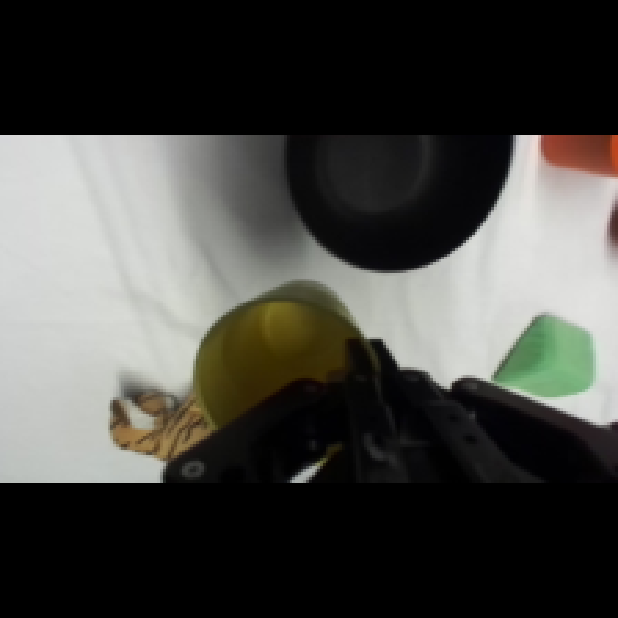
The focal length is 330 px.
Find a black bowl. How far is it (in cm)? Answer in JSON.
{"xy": [401, 194], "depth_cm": 31.1}
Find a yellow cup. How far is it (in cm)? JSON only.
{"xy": [277, 346], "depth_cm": 20.3}
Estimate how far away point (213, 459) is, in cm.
8.3
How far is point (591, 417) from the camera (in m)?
0.457
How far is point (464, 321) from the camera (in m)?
0.374
